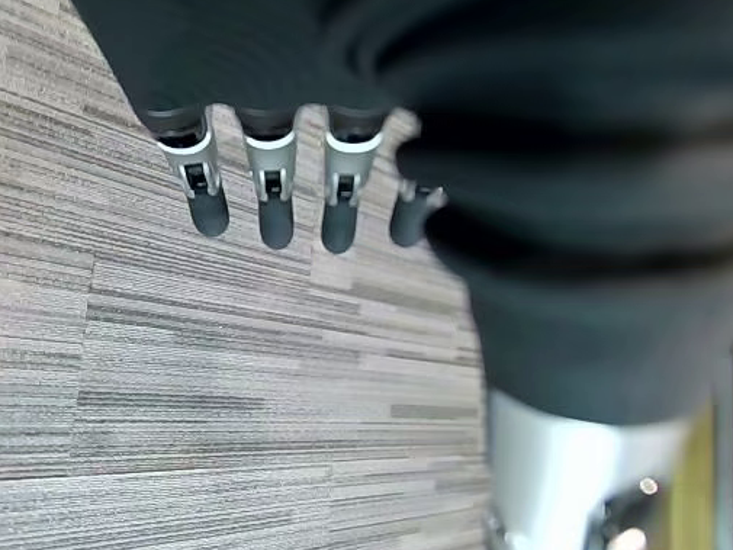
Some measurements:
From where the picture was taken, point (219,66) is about 78 millimetres away.
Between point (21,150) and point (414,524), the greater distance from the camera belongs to point (414,524).
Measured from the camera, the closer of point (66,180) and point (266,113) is point (266,113).
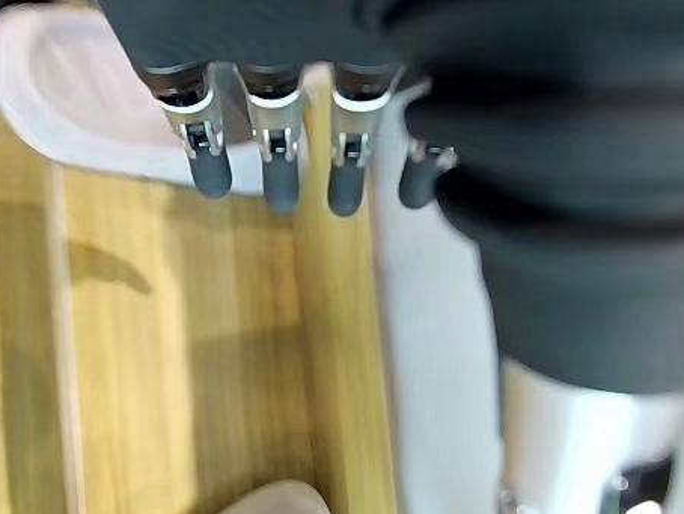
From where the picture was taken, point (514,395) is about 81 millimetres away.
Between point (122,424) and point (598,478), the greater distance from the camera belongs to point (122,424).
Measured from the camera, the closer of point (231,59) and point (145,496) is point (231,59).
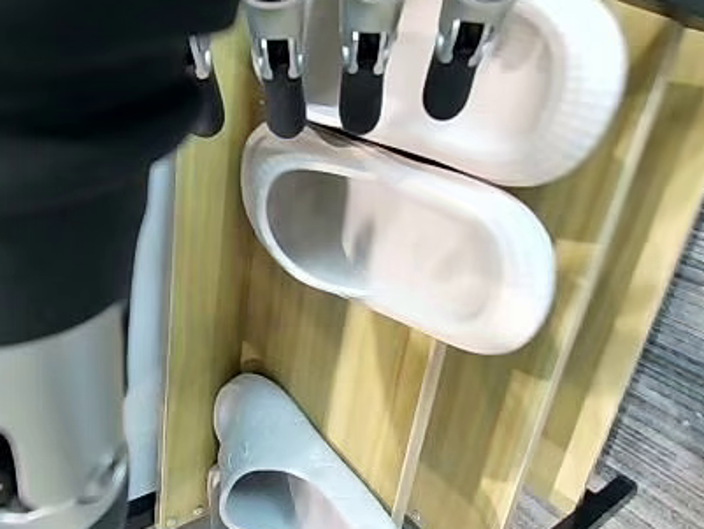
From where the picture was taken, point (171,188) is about 385 millimetres away.
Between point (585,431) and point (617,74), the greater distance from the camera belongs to point (585,431).
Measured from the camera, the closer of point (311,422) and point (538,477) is point (311,422).
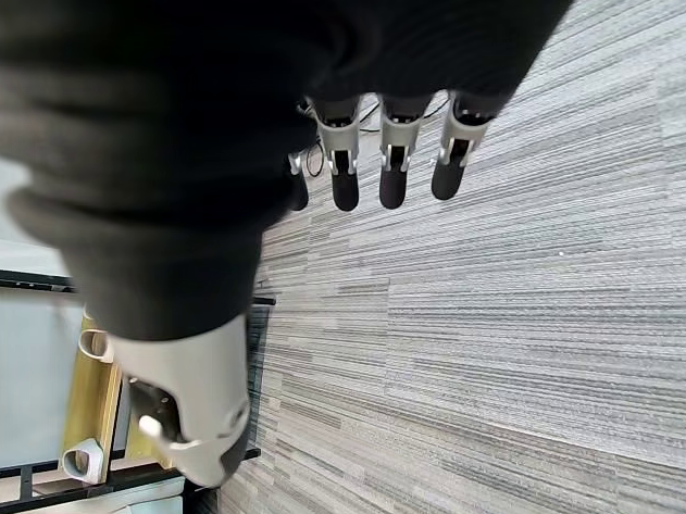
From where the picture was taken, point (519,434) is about 580 millimetres away.
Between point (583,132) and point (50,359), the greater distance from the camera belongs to point (50,359).
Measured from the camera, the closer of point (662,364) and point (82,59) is point (82,59).
